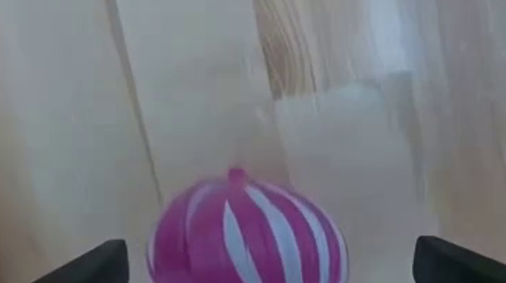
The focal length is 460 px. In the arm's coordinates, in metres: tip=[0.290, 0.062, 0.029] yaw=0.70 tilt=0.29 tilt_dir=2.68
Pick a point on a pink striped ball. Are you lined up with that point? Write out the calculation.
Pink striped ball: pixel (248, 262)
Going straight down, the gripper lands at: (274, 253)
Gap right in the image ≈ -0.006 m
Gap up in the image ≈ -0.001 m
Image right, in the arm's axes = (cos(yaw), sin(yaw)) = (cos(0.70), sin(0.70)) = (0.765, 0.644)
Image up, in the arm's axes = (-sin(yaw), cos(yaw)) = (-0.644, 0.765)
Move = gap right * image right + gap up * image up = -0.006 * (0.765, 0.644) + (-0.001) * (-0.644, 0.765) = (-0.004, -0.005) m
Goal = tip + move = (0.290, 0.062) + (-0.004, -0.005) = (0.286, 0.057) m
Length of the move = sqrt((-0.004)^2 + (-0.005)^2) = 0.006 m
Lined up (within 0.02 m)? 0.006 < 0.02, so yes
